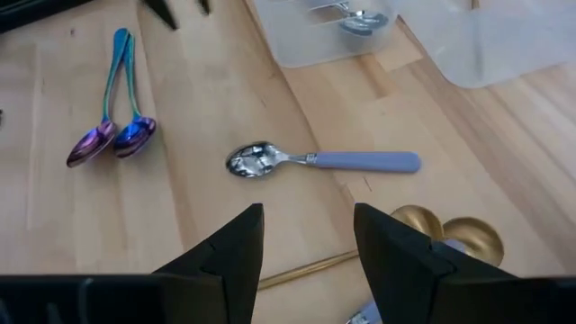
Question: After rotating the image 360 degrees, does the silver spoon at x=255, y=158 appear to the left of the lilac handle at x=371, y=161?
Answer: yes

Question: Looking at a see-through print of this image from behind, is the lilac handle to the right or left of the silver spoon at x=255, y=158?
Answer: left

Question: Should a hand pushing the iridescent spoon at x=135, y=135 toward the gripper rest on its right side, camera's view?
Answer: no

